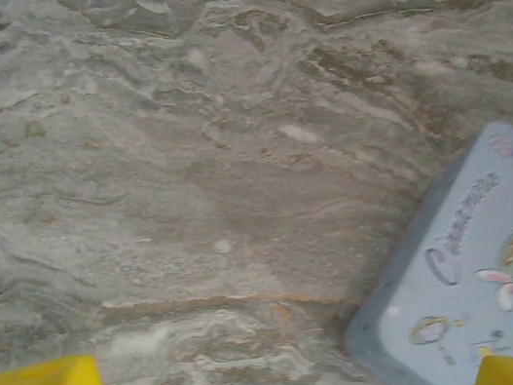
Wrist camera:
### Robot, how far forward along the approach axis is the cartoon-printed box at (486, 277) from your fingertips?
Roughly 0.108 meters ahead of the tips.

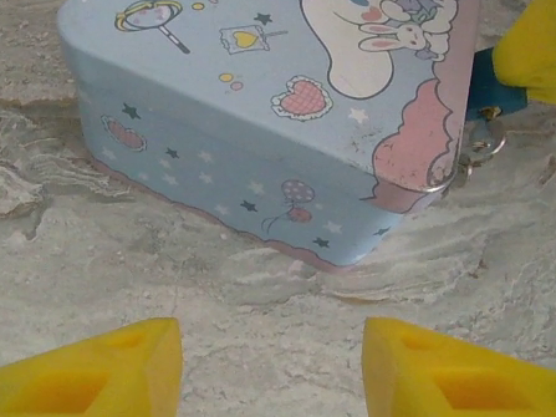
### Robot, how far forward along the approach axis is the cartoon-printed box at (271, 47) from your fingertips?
Roughly 0.087 meters ahead of the tips.

